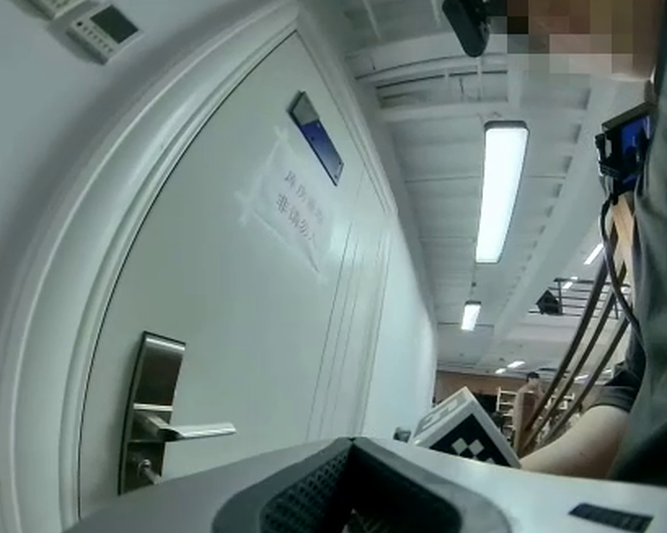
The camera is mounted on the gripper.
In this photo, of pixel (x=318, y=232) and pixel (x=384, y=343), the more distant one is pixel (x=384, y=343).
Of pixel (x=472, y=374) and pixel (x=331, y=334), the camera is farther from pixel (x=472, y=374).
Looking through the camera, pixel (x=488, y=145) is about 1038 mm away.
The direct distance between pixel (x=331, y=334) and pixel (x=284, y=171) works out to 497 mm.
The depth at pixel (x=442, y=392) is 4130 mm.
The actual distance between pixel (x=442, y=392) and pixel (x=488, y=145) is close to 4564 mm.
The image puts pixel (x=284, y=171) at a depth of 601 mm.
